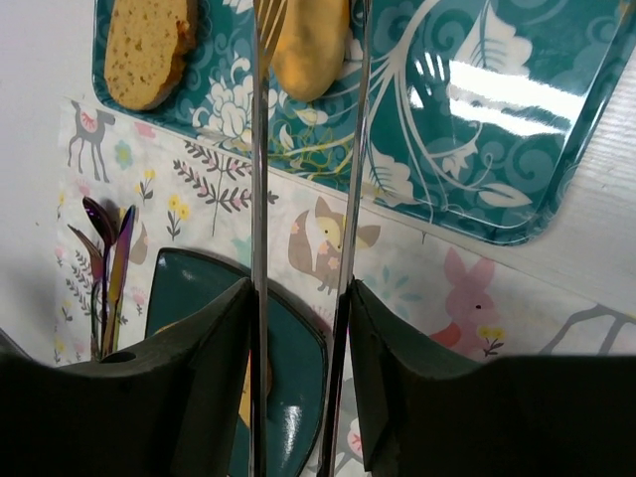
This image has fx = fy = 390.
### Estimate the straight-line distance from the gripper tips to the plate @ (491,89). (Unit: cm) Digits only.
14.7

